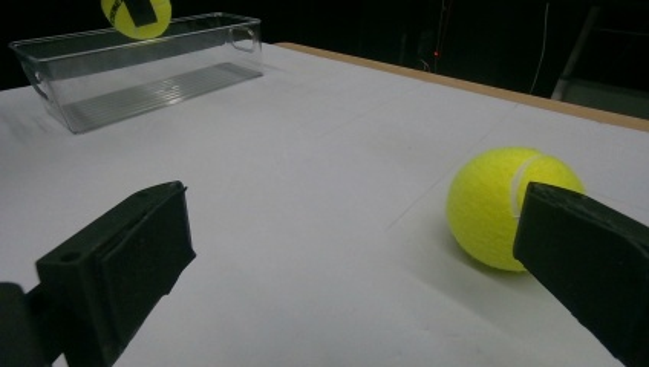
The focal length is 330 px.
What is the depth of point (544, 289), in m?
0.174
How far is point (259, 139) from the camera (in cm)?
31.5
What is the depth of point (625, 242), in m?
0.064
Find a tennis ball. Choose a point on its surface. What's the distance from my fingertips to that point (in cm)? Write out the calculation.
Where the fingertips would meet: pixel (350, 202), depth ≈ 11.2 cm
Tennis ball: pixel (490, 182), depth ≈ 15.9 cm
Ahead = object depth − fingertip depth = 15.9 − 11.2 = 4.7 cm
Right of the fingertips ≈ 7.1 cm
Down from the fingertips ≈ -0.7 cm
Total distance = √(ahead² + right² + down²) = √(4.7² + 7.1² + (-0.7)²) = 8.5 cm
